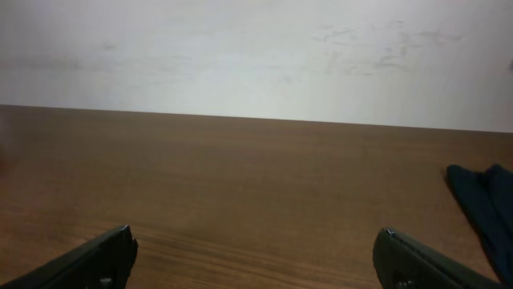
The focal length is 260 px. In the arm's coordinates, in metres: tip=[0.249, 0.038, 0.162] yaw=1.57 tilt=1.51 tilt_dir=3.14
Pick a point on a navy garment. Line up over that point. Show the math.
Navy garment: pixel (482, 189)
Spot straight below the gripper: below the picture
Error right in the picture: about 0.322 m
Error up in the picture: about 0.233 m
Picture right, in the arm's axes = (cos(yaw), sin(yaw)) = (cos(1.57), sin(1.57)) = (0.001, 1.000)
Picture up, in the arm's axes = (-sin(yaw), cos(yaw)) = (-1.000, 0.001)
Move = error right * picture right + error up * picture up = 0.322 * (0.001, 1.000) + 0.233 * (-1.000, 0.001) = (-0.233, 0.322) m
New position = tip + move = (0.249, 0.038) + (-0.233, 0.322) = (0.016, 0.360) m
Distance to move = sqrt((-0.233)^2 + 0.322^2) = 0.397 m
Lined up already (within 0.02 m)? 0.397 >= 0.02, so no
